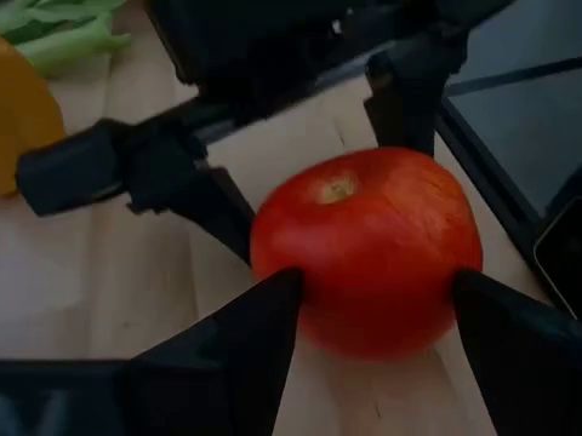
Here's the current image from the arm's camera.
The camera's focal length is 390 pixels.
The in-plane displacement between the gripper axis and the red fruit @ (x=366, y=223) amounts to 0.5 centimetres left and 2.0 centimetres up.
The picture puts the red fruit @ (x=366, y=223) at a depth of 10.2 centimetres.
